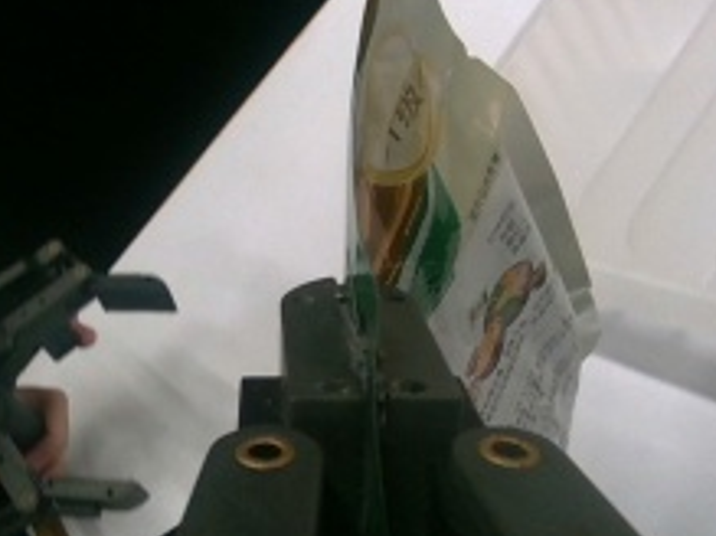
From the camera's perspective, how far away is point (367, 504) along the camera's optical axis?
0.08 metres

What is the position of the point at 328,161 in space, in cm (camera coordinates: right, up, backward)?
(-2.0, 6.7, -45.7)

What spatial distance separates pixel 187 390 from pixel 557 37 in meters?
0.27

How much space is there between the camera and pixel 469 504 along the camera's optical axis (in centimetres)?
6.7

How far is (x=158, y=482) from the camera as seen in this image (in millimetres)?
377

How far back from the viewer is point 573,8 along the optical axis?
0.28m

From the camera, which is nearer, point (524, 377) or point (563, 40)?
point (524, 377)

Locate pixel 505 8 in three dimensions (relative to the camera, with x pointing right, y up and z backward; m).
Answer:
(0.087, 0.156, -0.447)

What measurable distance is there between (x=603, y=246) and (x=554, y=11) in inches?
3.81

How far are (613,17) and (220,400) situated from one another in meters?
0.26

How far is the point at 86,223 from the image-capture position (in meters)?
1.05

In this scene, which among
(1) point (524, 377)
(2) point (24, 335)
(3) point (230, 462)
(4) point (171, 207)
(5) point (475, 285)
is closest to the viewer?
(3) point (230, 462)

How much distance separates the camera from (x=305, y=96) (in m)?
0.52

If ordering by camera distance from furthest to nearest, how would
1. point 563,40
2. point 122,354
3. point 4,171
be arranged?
point 4,171
point 122,354
point 563,40

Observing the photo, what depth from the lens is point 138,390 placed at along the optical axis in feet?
1.41

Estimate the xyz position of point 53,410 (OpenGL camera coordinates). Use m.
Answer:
(-0.171, -0.080, -0.382)

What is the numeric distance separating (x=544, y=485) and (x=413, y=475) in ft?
0.06

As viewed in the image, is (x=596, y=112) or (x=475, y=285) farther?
(x=596, y=112)

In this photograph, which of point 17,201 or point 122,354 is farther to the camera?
point 17,201

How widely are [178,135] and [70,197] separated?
0.20 meters

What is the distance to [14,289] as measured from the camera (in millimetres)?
335

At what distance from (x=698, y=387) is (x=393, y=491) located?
0.710 feet

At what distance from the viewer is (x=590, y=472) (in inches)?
10.45
